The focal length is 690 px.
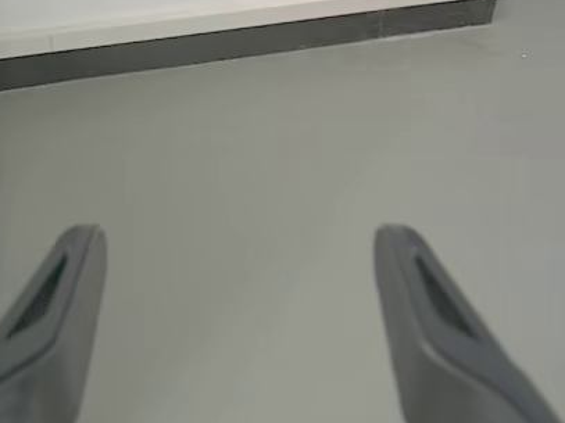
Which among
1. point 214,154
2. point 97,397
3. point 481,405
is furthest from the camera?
point 214,154

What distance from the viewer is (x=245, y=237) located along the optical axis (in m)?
0.686

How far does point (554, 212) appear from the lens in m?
0.718

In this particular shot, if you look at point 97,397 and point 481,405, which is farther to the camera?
point 97,397

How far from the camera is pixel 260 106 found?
0.846 m

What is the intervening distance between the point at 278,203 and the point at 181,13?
12.01 inches

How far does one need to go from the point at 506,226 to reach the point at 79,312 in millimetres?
657

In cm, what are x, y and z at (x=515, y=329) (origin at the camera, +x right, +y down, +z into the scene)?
(20.2, 10.2, 61.1)

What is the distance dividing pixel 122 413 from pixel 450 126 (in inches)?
19.67

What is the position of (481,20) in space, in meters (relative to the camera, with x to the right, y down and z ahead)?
(0.275, -0.267, 0.973)

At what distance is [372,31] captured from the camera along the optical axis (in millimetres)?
941

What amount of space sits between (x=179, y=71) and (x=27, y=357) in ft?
2.797

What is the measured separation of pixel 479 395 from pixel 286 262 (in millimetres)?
583

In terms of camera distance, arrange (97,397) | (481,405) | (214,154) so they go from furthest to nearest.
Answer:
1. (214,154)
2. (97,397)
3. (481,405)

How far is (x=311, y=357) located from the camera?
58.5cm

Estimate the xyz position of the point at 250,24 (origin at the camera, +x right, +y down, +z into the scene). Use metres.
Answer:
(-0.041, -0.242, 0.880)

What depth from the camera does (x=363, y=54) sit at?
93.2 cm

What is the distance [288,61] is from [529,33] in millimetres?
339

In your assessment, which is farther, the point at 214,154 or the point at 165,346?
the point at 214,154

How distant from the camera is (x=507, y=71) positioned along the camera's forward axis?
903 mm

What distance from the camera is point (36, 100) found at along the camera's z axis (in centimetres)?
85.6

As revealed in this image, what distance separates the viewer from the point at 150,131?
0.812 m
